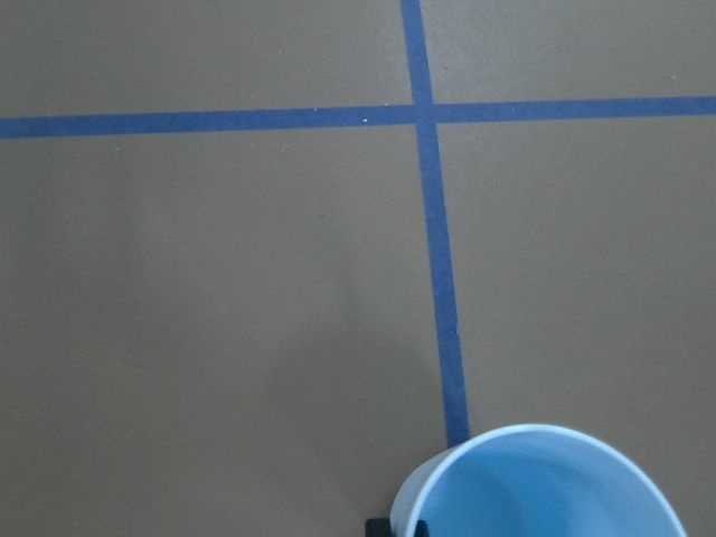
**Question:** If I'm looking through this camera, how far away is the spot at x=314, y=474? (in millimetres)
**Answer:** 218 millimeters

**Question:** What's the depth of the spot at x=354, y=92 in this frame? (in millimetres)
**Answer:** 252 millimeters

**Question:** Please tell me the depth of the spot at x=152, y=84 as seen from the camera. (in millimetres)
**Answer:** 245 millimeters

**Question:** The spot at x=526, y=363 — depth? (in millimetres)
**Answer:** 233 millimeters

**Question:** Tell me the distance from the camera to the spot at x=12, y=489. (in millimetres)
**Answer:** 208 millimeters

**Question:** What's the depth to the spot at x=272, y=337? (in millimetres)
**Answer:** 227 millimeters

**Question:** Distance of the spot at x=533, y=260 from the lens? (in millimetres)
**Answer:** 242 millimeters

